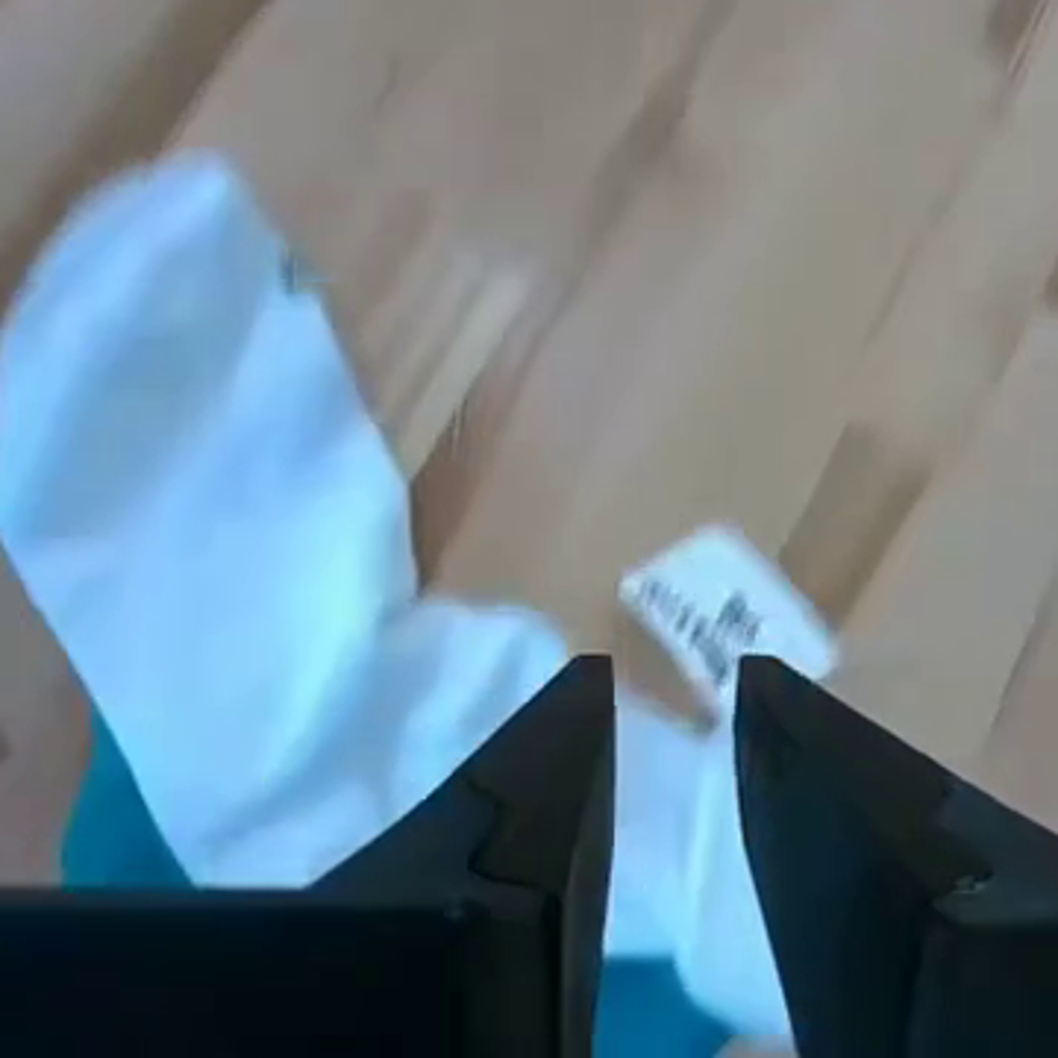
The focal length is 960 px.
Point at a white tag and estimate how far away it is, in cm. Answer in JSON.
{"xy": [712, 598], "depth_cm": 24.0}
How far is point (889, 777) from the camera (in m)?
0.074
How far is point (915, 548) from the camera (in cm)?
27.3
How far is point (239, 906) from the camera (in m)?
0.035
